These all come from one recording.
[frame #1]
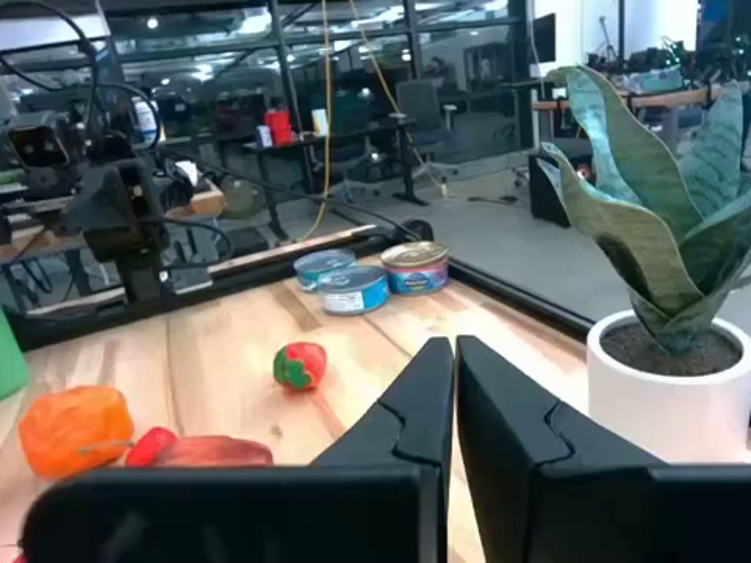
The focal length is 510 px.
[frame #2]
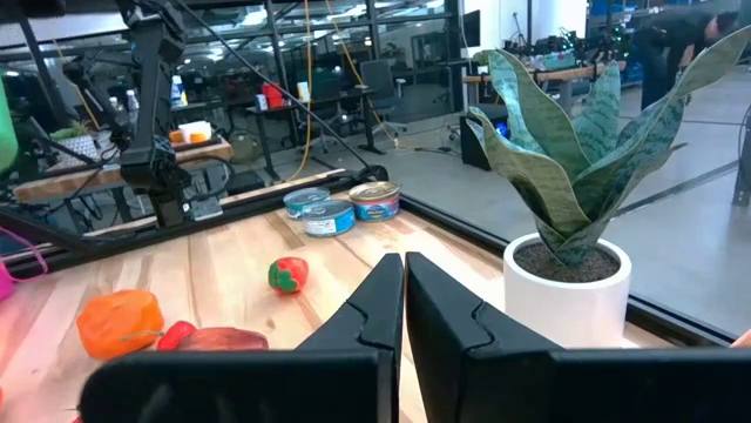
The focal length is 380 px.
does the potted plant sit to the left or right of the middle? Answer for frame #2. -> right
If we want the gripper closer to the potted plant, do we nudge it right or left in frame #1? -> right
